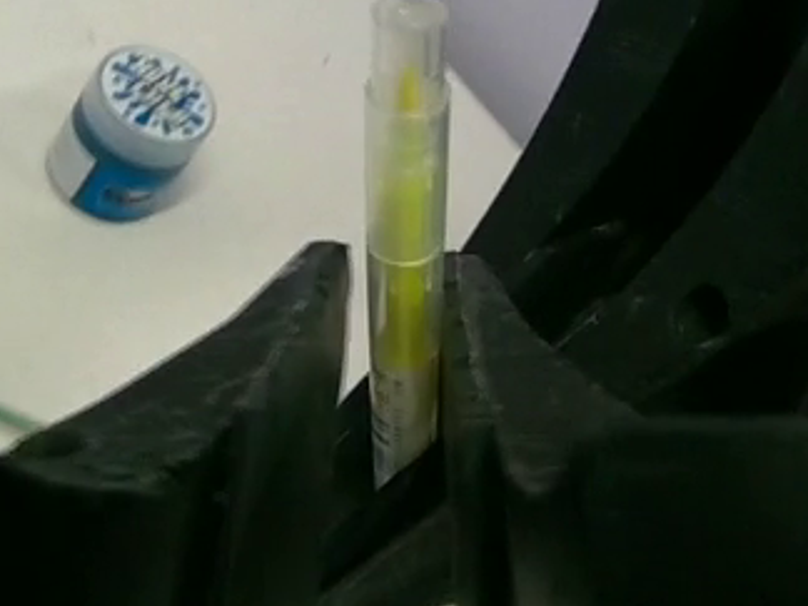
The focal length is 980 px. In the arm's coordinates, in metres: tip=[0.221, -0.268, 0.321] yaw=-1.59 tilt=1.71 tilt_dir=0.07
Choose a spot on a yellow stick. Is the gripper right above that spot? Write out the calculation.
Yellow stick: pixel (407, 228)
Spot straight below the gripper: below the image
Gap right in the image: about -0.013 m
Gap up in the image: about -0.017 m (measured parallel to the ground, though from here the point appears above the landing spot)
Image right, in the arm's axes = (cos(yaw), sin(yaw)) = (cos(-1.59), sin(-1.59)) = (-0.019, -1.000)
Image up, in the arm's axes = (-sin(yaw), cos(yaw)) = (1.000, -0.019)
Move = gap right * image right + gap up * image up = -0.013 * (-0.019, -1.000) + (-0.017) * (1.000, -0.019) = (-0.017, 0.013) m
Target = tip + move = (0.221, -0.268) + (-0.017, 0.013) = (0.204, -0.255) m
Length of the move = sqrt((-0.017)^2 + 0.013^2) = 0.021 m
Lined up (within 0.02 m)? 0.021 >= 0.02, so no
